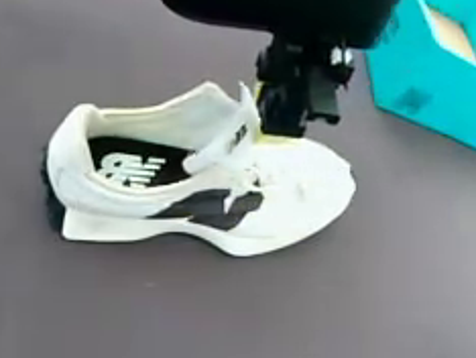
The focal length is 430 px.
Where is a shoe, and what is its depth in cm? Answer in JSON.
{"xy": [300, 186], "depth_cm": 37.3}
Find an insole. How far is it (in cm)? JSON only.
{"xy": [129, 161], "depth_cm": 36.2}
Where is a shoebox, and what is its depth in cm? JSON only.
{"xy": [454, 64], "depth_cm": 41.6}
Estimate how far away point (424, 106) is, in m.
0.500
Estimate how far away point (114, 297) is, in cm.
36.4
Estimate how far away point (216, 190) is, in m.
0.331
